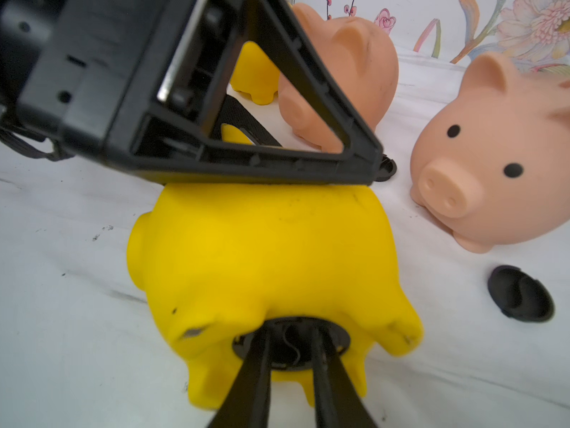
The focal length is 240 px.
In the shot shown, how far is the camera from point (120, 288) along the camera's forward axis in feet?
0.543

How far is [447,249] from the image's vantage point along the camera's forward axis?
184 mm

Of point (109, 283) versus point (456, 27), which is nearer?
point (109, 283)

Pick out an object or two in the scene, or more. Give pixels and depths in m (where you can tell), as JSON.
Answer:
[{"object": "belly plug", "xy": [291, 352]}, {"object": "pink pig", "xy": [511, 159], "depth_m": 0.125}]

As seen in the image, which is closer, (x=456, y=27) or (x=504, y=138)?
(x=504, y=138)

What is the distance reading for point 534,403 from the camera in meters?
0.128

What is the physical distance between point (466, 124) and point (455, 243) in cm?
8.8

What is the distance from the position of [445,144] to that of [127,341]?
8.96 inches

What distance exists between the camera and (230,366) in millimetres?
95

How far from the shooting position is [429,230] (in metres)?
0.194

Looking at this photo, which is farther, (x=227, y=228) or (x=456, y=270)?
(x=456, y=270)

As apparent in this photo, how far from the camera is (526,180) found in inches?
4.79

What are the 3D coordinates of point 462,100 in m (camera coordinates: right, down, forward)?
(0.115, -0.069, 0.150)

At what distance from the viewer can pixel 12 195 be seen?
216 mm

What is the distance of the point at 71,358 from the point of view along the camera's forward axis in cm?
14.2

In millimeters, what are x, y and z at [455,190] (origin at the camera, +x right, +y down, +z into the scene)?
(105, -14, 144)

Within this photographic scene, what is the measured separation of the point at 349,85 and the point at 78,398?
24.1 centimetres

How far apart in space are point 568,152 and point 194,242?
0.567 ft
